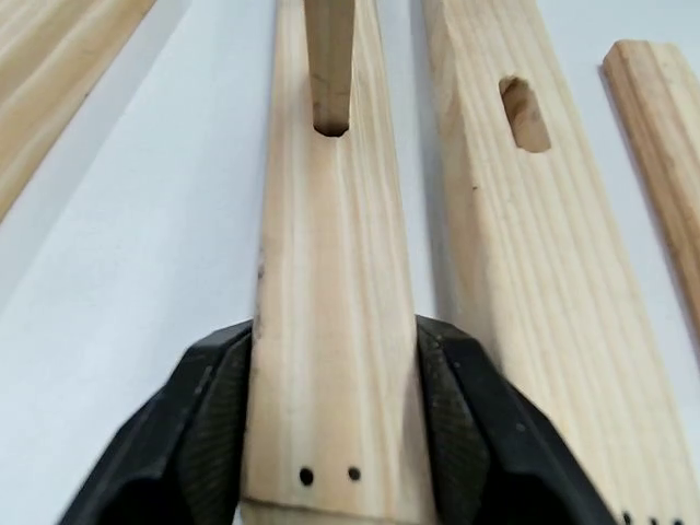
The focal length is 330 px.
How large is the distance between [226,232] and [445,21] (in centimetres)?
12.4

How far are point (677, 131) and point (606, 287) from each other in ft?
0.307

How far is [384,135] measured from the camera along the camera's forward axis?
0.112 meters

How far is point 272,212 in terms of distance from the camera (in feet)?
0.320

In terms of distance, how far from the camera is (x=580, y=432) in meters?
0.079

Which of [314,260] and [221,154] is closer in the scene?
[314,260]

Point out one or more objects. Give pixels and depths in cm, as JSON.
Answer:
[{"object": "spare leg", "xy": [525, 219], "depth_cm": 10.0}]

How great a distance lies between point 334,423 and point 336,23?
93 mm

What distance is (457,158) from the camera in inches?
4.50

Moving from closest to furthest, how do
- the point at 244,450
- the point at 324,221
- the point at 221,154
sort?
the point at 244,450, the point at 324,221, the point at 221,154

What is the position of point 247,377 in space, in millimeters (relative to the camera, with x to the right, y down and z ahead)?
(-24, 22, 81)

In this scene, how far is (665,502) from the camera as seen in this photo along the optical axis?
2.91 inches

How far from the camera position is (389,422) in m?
0.076

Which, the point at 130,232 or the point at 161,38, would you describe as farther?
the point at 161,38

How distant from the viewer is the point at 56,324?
0.341 ft

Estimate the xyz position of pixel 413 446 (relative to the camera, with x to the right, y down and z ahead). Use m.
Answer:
(0.015, 0.035, 0.075)

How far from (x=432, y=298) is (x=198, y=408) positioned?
0.084 m

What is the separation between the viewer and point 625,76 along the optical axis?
5.78 inches
